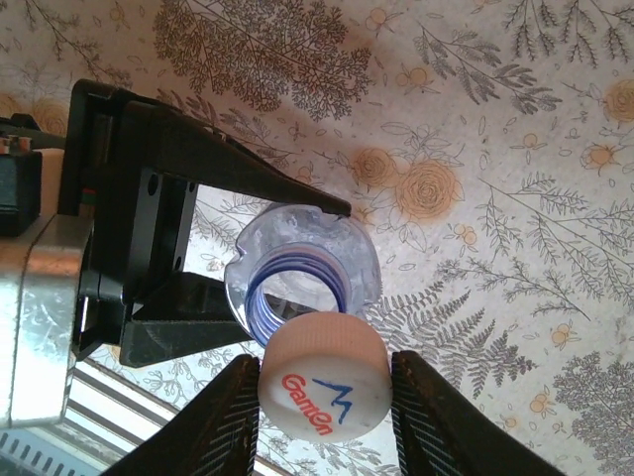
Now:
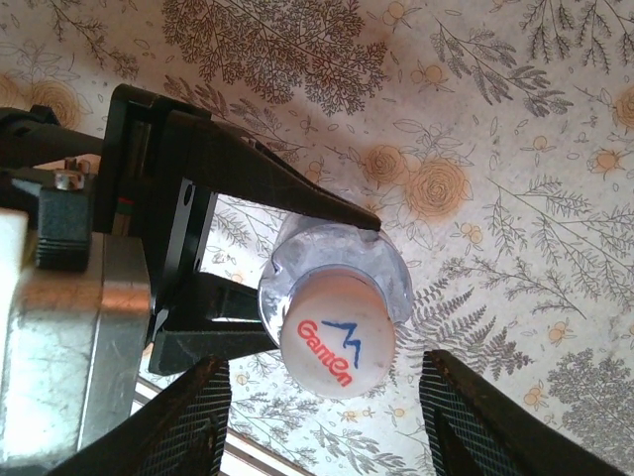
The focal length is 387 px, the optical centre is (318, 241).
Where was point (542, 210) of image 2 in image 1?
[536, 209]
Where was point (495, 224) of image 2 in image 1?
[489, 224]
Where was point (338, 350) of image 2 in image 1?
moved
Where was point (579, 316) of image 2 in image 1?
[582, 318]
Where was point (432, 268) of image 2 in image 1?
[426, 271]
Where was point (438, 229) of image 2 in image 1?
[431, 231]
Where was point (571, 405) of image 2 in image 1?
[580, 412]
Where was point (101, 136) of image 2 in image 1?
hidden
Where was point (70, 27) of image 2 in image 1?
[68, 47]
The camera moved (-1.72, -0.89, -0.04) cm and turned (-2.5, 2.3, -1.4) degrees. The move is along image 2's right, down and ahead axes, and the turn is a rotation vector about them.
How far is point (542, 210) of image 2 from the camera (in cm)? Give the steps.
In image 1: (536, 209)
Lens distortion: small
Corrected for the turn = (536, 209) rotated by (2.5, -2.3, 1.4) degrees = (518, 198)
Disparity in x = 518 − 542 = -24 px
Pixels from centre = 518 − 318 = 200 px
Depth = (focal length × move right − pixels from centre × move ahead) / disparity = (387 × (-1.72) − 200 × (-0.04)) / (-24) = (-665.64 − (-8)) / (-24) = -657.64 / (-24) = 27.4 cm
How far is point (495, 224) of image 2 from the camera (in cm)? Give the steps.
In image 1: (489, 224)
Lens distortion: small
Corrected for the turn = (489, 224) rotated by (2.5, -2.3, 1.4) degrees = (472, 211)
Disparity in x = 472 − 495 = -23 px
Pixels from centre = 472 − 318 = 154 px
Depth = (focal length × move right − pixels from centre × move ahead) / disparity = (387 × (-1.72) − 154 × (-0.04)) / (-23) = (-665.64 − (-6.16)) / (-23) = -659.48 / (-23) = 28.7 cm
